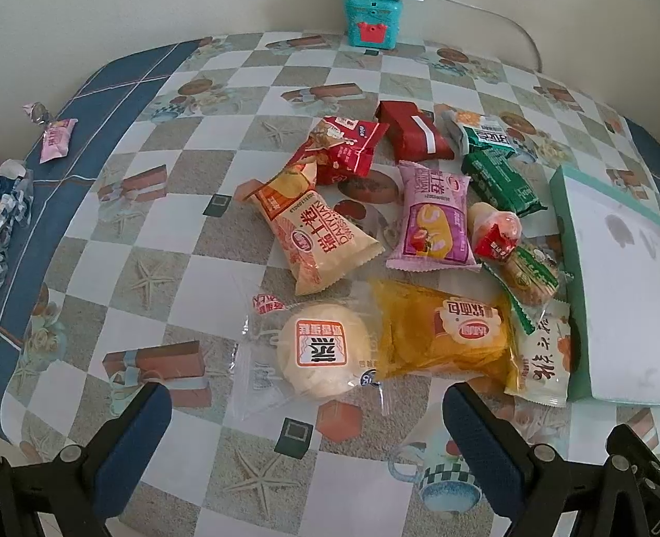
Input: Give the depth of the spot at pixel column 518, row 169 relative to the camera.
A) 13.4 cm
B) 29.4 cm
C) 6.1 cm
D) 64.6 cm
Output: B)
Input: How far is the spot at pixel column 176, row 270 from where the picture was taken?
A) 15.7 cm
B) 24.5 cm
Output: B)
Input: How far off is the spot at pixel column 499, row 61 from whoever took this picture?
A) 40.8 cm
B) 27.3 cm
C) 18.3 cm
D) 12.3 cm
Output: A)
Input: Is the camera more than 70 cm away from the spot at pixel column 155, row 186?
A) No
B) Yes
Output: A)
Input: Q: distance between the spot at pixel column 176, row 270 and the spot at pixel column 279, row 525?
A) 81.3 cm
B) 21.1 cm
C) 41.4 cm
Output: B)
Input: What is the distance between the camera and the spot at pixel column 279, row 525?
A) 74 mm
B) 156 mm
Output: B)
